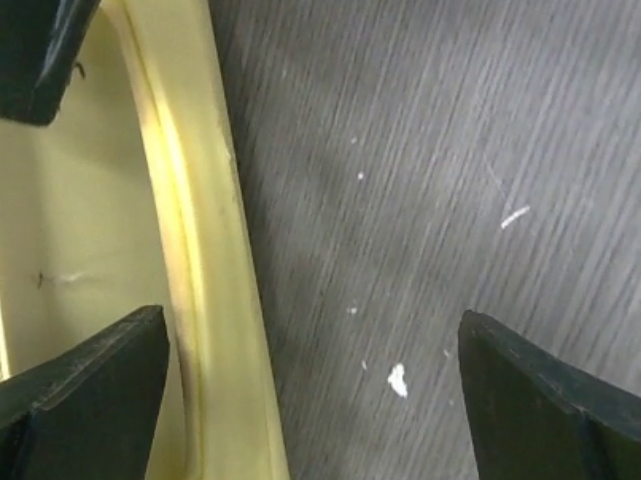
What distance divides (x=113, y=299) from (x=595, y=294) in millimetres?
127

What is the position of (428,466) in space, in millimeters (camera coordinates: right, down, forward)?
(35, 73, 200)

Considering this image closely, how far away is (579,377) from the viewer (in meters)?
0.100

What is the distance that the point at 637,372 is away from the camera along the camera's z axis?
0.168 metres

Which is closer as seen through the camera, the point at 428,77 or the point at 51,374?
the point at 51,374

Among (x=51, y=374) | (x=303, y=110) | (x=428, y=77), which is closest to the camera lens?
(x=51, y=374)

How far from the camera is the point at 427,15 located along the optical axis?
18.8 cm

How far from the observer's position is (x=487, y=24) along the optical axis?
18.0 centimetres

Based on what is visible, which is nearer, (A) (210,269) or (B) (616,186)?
(A) (210,269)

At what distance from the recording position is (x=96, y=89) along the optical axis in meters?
0.139

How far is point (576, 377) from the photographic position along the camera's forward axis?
0.329 feet

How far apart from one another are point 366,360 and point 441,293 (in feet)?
0.116

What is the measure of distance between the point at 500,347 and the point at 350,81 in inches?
4.51

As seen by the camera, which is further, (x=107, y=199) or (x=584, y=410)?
(x=107, y=199)

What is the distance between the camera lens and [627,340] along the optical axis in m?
0.168

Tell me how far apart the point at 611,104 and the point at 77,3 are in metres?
0.136

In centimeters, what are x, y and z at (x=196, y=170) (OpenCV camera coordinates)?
(-2.8, -1.6, 14.3)

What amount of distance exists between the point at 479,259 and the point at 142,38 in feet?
0.366

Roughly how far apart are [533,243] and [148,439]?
0.116 m

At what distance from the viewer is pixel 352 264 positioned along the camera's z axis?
0.680 ft

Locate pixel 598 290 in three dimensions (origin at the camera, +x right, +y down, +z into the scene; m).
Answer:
(0.077, 0.014, 0.171)

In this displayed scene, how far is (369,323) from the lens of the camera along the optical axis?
206mm

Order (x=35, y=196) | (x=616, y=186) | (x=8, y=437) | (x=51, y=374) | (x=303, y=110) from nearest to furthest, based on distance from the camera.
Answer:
(x=8, y=437) < (x=51, y=374) < (x=35, y=196) < (x=616, y=186) < (x=303, y=110)
